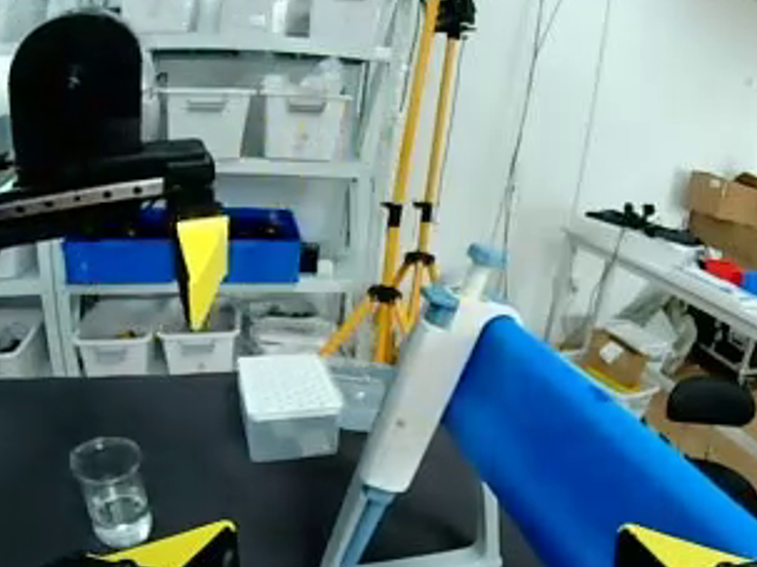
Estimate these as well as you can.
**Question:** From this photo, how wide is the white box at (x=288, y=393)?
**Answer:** 4.2 inches

